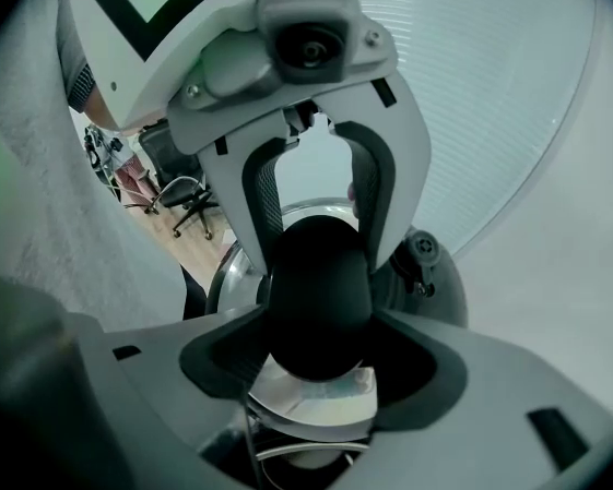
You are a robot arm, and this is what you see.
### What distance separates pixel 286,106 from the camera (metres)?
Roughly 0.054 m

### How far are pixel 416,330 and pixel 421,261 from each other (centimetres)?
Roughly 5.1 cm

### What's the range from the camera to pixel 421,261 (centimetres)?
Roughly 9.8 cm

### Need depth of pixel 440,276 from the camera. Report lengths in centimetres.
Roughly 11.2 cm

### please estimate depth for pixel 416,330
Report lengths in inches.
Roughly 2.5 in

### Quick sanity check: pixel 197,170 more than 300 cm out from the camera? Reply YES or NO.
NO

